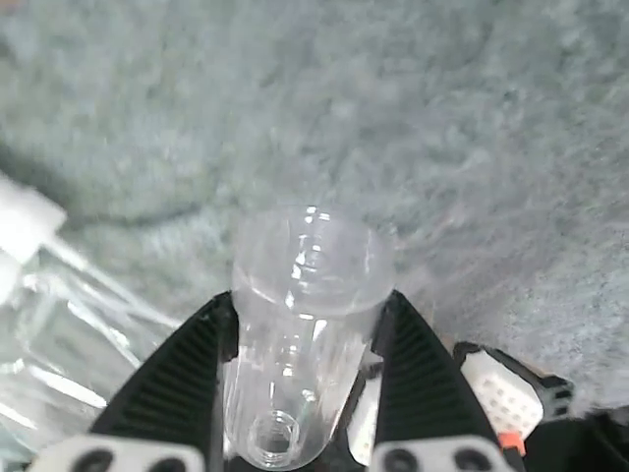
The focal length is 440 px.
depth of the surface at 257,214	18.3 cm
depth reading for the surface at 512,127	17.4 cm
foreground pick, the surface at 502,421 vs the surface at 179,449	The surface at 179,449
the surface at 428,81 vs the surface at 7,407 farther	The surface at 7,407
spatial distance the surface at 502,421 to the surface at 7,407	26.9 cm
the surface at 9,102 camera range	15.6 cm
